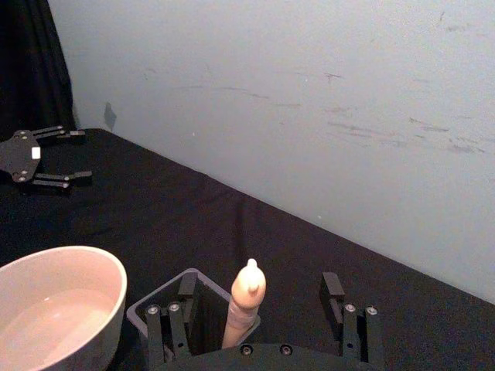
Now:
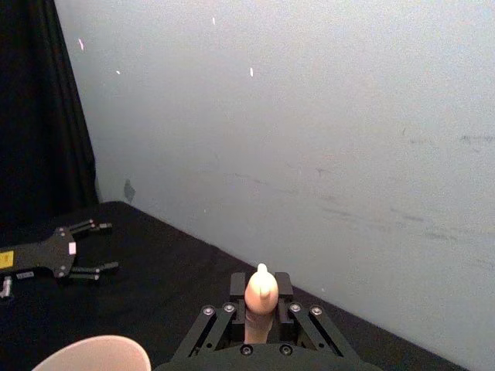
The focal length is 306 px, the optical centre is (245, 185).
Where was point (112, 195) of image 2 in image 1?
[91, 122]
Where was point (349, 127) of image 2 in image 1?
[372, 17]
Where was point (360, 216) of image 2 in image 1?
[372, 130]
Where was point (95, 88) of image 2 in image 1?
out of view
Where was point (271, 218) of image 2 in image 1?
[267, 138]
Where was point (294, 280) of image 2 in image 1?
[287, 207]
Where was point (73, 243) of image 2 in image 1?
[37, 148]
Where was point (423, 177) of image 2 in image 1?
[457, 76]
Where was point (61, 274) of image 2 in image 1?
[22, 179]
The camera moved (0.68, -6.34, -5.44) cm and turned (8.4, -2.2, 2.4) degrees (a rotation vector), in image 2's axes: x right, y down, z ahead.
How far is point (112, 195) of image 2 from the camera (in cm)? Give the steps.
Same point in image 1: (91, 122)
Lens distortion: small
Corrected for the turn = (91, 122) rotated by (-8.4, 2.2, -2.4) degrees = (106, 174)
Disparity in y = 174 - 195 = -21 px
Pixels from centre = 174 - 185 = -11 px
Depth = (focal length × move down - pixels from centre × move ahead) / disparity = (306 × (-6.34) - (-11) × (-5.44)) / (-21) = (-1940.04 - 59.84) / (-21) = -1999.88 / (-21) = 95.2 cm
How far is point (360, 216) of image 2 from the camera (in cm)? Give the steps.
Same point in image 1: (372, 130)
Lens distortion: small
Corrected for the turn = (372, 130) rotated by (-8.4, 2.2, -2.4) degrees = (382, 169)
Disparity in y = 169 - 216 = -47 px
Pixels from centre = 169 - 185 = -16 px
Depth = (focal length × move down - pixels from centre × move ahead) / disparity = (306 × (-6.34) - (-16) × (-5.44)) / (-47) = (-1940.04 - 87.04) / (-47) = -2027.08 / (-47) = 43.1 cm
